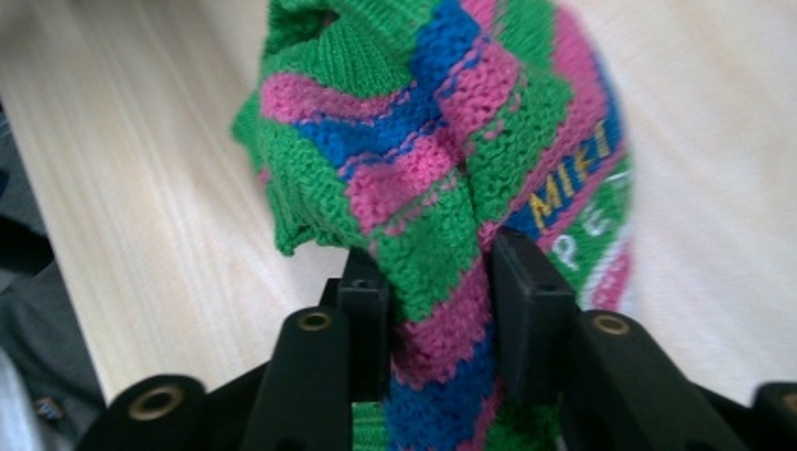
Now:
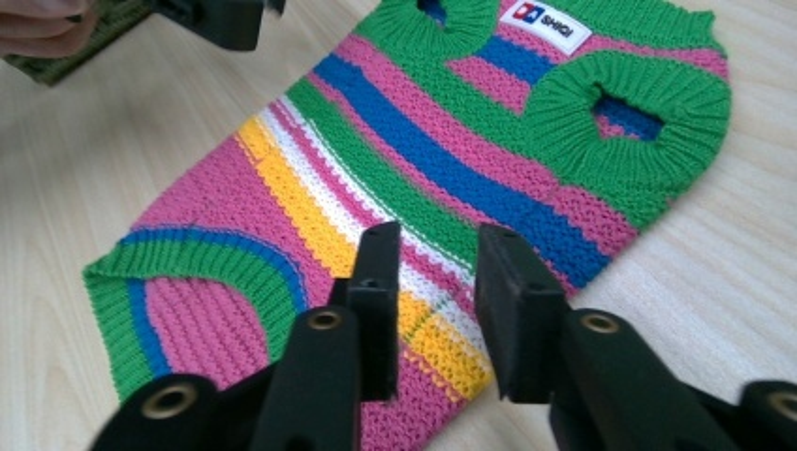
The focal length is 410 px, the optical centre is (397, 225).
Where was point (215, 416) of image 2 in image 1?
on the gripper
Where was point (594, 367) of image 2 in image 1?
on the gripper
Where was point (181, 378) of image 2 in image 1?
on the gripper
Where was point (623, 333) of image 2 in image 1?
on the gripper
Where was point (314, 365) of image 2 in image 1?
on the gripper
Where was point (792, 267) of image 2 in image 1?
out of view
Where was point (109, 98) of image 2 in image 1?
out of view
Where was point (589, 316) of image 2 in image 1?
on the gripper
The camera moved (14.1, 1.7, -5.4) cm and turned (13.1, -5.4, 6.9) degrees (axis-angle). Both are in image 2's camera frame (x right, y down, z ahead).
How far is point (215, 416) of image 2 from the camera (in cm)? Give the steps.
Match in image 1: it moves with the camera, so can't triangulate
Estimated depth: about 5.5 cm
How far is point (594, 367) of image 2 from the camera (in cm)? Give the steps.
Match in image 1: it moves with the camera, so can't triangulate
Estimated depth: about 5.7 cm
